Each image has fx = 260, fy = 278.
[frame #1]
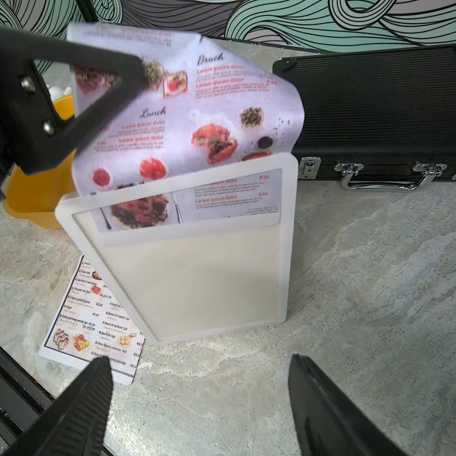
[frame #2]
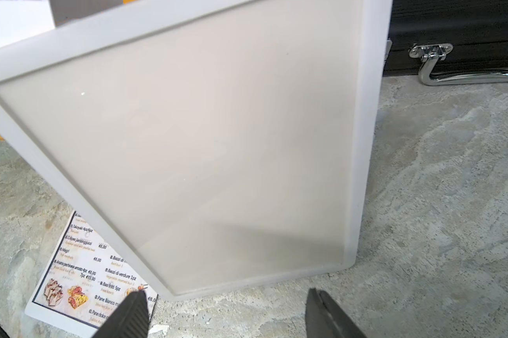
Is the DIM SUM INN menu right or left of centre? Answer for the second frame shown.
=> left
